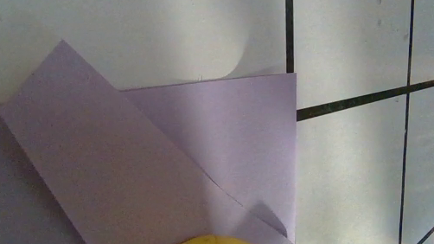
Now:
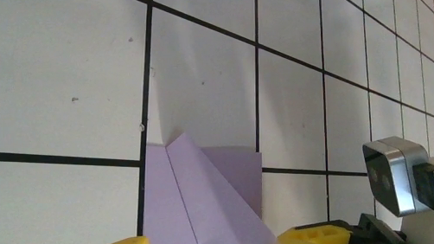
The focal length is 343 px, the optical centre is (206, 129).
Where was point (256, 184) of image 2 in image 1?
[288, 151]
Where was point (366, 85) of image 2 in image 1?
out of view
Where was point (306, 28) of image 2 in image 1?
out of view
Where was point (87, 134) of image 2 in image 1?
out of view
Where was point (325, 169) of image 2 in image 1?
[406, 83]
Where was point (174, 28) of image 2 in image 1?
out of view
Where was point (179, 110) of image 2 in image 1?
out of view
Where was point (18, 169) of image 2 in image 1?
out of view
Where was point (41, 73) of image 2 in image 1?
out of view
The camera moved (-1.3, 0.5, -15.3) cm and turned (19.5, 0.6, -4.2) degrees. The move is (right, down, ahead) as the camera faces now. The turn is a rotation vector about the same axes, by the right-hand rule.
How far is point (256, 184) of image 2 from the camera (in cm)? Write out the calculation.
In image 1: (288, 151)
Lens distortion: small
Without the rotation = (288, 151) rotated by (-19.5, -0.6, 4.2) degrees = (285, 282)
Disparity in y = 282 - 184 = 98 px
Pixels from centre = 282 - 129 = 153 px
Depth = (focal length · move down - pixels from centre · move ahead) / disparity = (343 · 0.5 - 153 · (-15.3)) / 98 = (171.5 - (-2340.9)) / 98 = 2512.4 / 98 = 25.6 cm
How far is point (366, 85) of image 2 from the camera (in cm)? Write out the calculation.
In image 1: out of view, so can't triangulate
Estimated depth ≈ 40.3 cm
